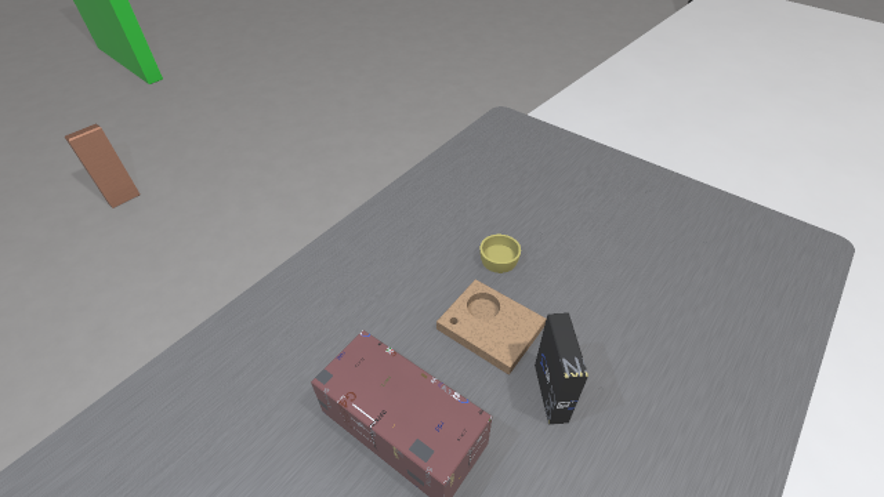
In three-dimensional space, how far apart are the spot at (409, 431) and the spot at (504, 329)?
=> approx. 12.5 centimeters
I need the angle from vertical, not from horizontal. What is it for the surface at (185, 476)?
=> approx. 90°
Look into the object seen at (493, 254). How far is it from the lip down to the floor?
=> approx. 1.1 centimeters
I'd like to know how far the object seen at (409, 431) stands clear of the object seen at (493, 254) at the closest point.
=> approx. 13.3 centimeters
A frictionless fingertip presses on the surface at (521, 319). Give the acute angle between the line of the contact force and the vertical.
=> approx. 0°
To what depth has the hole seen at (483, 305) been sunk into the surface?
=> approx. 0.9 centimeters
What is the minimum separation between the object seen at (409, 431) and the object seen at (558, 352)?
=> approx. 4.6 centimeters
